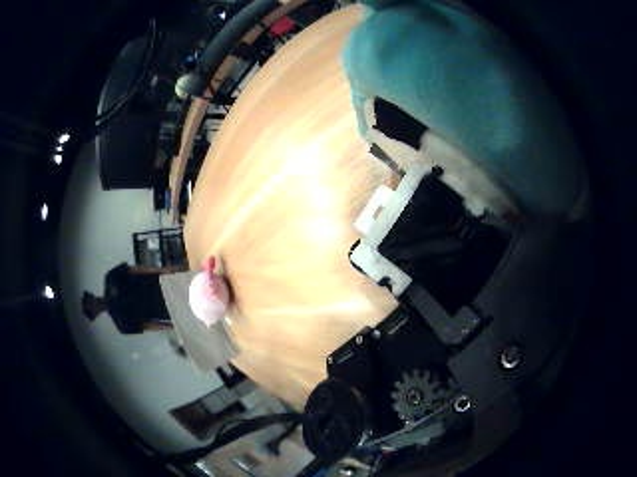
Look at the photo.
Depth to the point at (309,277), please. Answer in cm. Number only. 16.4
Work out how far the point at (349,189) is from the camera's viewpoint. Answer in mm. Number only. 125
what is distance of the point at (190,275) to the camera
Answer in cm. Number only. 38.6
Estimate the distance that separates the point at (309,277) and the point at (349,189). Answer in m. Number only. 0.101
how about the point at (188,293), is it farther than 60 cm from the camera no
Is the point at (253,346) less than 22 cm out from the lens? no
